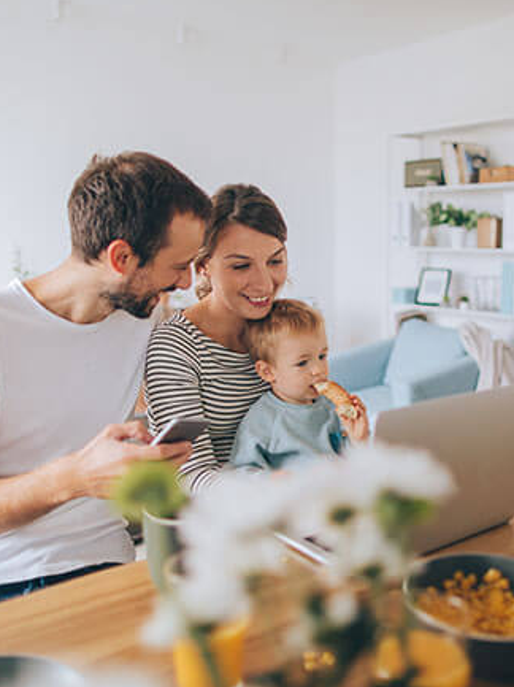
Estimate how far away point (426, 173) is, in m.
5.00
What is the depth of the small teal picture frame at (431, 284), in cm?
523.0
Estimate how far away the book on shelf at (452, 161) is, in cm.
485.5
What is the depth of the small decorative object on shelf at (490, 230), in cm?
470.3
